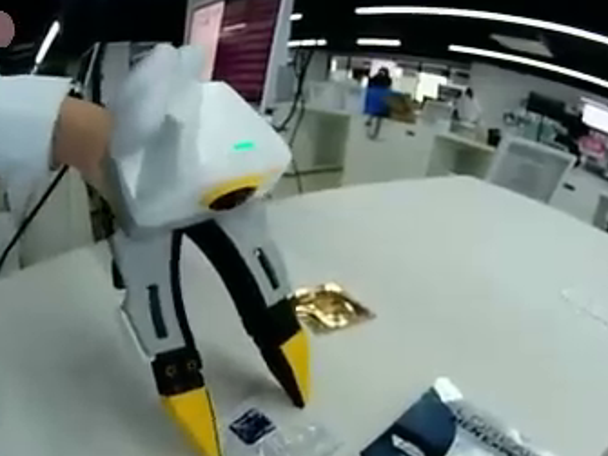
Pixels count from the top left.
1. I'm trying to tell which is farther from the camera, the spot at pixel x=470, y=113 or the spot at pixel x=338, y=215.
spot at pixel x=470, y=113
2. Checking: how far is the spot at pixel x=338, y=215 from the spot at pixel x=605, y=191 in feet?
7.3
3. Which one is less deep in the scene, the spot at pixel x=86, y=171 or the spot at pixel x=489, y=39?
spot at pixel x=86, y=171
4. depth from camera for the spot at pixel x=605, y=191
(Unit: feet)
6.1
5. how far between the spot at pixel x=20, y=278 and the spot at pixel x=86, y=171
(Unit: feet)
0.9
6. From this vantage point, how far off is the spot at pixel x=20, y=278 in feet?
1.2
